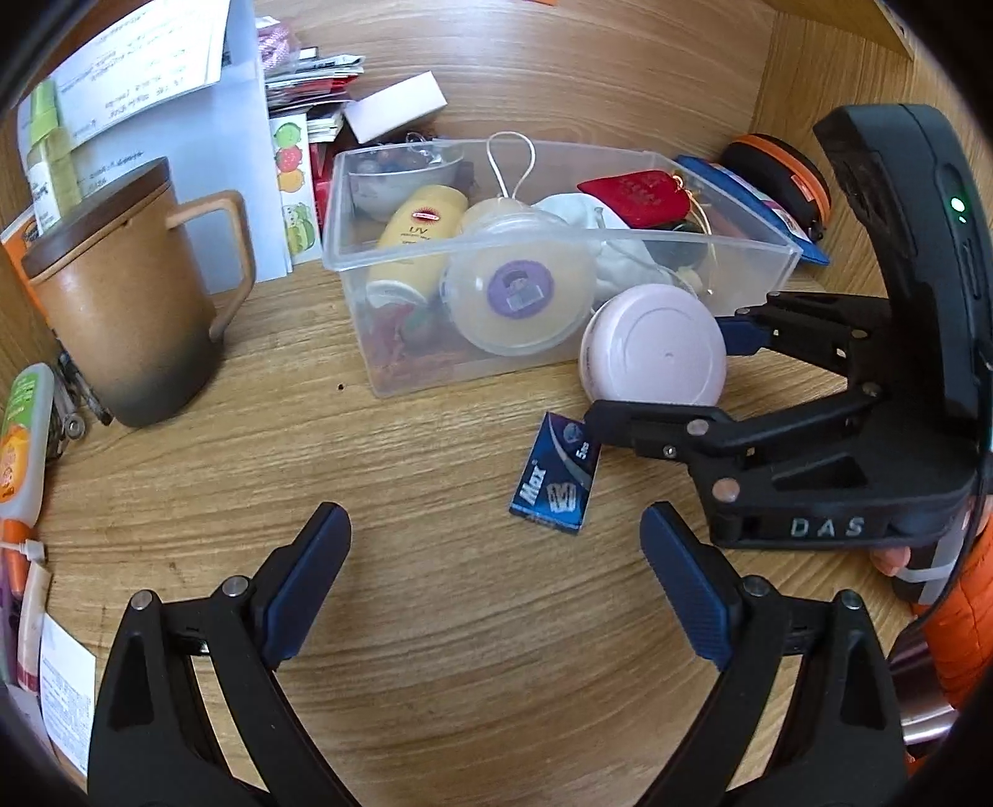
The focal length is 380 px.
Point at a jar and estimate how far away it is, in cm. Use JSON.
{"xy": [651, 354], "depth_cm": 13.6}
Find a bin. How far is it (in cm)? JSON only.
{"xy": [385, 347], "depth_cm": 14.2}
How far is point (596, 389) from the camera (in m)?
0.146
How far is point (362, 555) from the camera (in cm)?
12.1
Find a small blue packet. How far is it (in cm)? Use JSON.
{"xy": [555, 475], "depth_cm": 14.1}
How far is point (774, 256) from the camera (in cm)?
16.5
